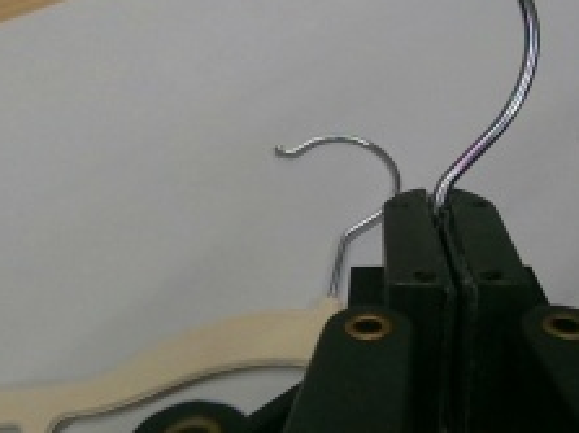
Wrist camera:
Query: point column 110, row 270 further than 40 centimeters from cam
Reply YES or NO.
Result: NO
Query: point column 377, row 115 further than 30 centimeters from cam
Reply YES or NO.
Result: NO
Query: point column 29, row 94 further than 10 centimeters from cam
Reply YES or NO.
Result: YES
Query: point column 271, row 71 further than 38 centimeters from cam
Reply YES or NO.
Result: NO
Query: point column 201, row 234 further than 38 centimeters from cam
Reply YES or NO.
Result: NO
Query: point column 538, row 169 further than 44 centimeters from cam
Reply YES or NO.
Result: NO
